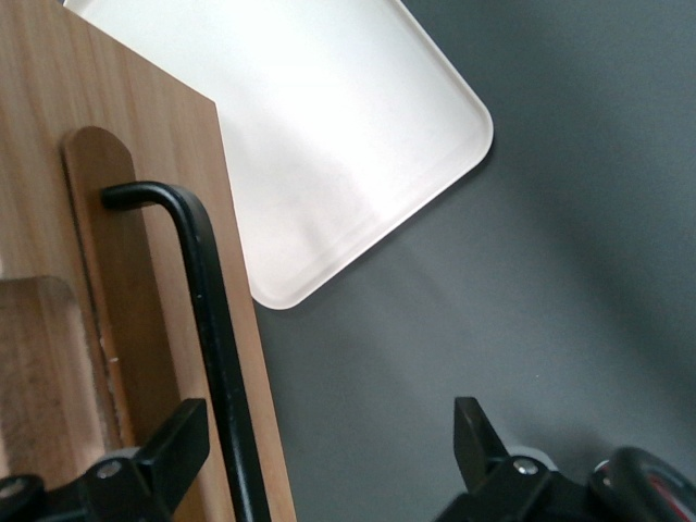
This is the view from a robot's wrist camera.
Input: What's the camera's distance to the cream tray located at (326, 131)?
Output: About 38.8 cm.
Input: Find the difference in distance from the camera, pixel (654, 97) versus pixel (212, 108).
Output: About 9.7 cm.
Input: How far off is pixel (117, 226) from whoever took this picture?
Output: About 14.0 cm.
Input: How far from the camera would you say pixel (412, 214) is?
Output: About 38.0 cm.
Input: Let me know the depth of pixel (262, 497).
Output: About 14.0 cm.
Input: What depth does the camera see pixel (28, 339) at?
Output: About 11.7 cm.
Input: From the camera, how far is pixel (564, 104)?
Output: About 34.8 cm.
